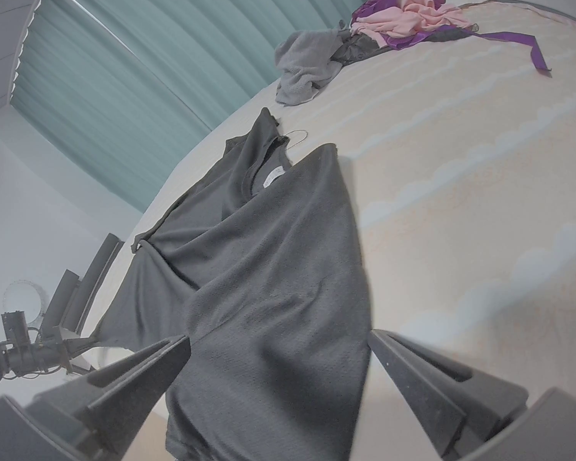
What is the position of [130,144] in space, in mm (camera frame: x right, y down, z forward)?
(-1555, -885, 1540)

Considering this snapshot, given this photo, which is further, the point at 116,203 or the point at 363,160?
the point at 116,203

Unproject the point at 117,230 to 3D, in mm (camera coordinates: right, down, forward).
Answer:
(-2084, -18, 1925)

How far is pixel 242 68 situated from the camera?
3.970ft

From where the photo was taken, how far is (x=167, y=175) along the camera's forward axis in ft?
6.10

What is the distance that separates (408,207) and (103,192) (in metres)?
2.98

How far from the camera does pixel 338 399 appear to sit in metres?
0.07

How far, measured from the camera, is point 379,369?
0.236 feet

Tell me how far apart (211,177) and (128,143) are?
6.487ft

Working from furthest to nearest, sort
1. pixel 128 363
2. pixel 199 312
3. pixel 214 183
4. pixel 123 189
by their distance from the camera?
pixel 123 189, pixel 214 183, pixel 199 312, pixel 128 363

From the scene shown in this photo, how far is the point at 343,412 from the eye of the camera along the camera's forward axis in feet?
0.21

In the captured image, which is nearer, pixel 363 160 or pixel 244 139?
pixel 363 160

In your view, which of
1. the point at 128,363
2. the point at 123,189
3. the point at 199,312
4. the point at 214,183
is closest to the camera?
the point at 128,363

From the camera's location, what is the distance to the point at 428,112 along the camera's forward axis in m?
0.15

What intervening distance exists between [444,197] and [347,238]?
64mm

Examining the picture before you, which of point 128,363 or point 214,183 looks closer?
point 128,363

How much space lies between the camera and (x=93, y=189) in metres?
1.75

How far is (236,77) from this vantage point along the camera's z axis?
4.107ft

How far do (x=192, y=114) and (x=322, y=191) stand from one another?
1799mm

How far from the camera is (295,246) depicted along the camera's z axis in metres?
0.14

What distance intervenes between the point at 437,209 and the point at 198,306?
187 millimetres

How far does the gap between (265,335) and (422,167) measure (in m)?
0.15

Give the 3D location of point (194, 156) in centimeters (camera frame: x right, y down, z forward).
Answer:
(-48.7, -39.7, 94.7)
